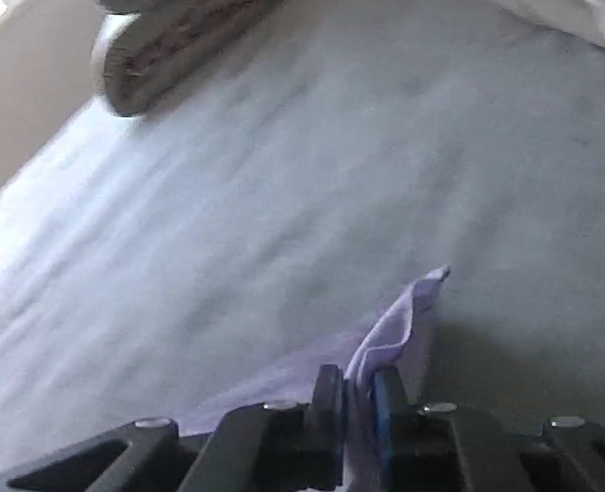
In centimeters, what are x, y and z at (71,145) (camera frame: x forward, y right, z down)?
(113.2, -47.5, -20.3)

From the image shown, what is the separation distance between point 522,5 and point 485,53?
3.8cm

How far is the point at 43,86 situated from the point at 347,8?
2.197 meters

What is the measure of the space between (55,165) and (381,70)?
90.2cm

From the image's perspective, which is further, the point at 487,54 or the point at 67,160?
the point at 67,160

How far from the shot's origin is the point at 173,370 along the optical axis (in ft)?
0.908

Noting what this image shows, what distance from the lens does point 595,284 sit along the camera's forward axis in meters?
0.155

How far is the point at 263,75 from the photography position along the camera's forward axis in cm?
52.2

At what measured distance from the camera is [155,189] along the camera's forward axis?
502mm

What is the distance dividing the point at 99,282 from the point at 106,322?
0.235 feet

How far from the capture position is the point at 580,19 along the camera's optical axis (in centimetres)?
22.0

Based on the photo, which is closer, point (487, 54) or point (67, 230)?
point (487, 54)

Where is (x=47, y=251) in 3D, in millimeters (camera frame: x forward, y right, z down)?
(633, -293, 7)

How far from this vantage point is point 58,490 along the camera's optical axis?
0.228ft

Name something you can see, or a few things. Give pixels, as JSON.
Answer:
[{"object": "purple garment", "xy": [390, 330]}]

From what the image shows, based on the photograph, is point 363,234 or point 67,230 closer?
point 363,234

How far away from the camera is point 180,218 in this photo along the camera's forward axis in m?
0.418

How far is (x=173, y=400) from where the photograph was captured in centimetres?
25.9
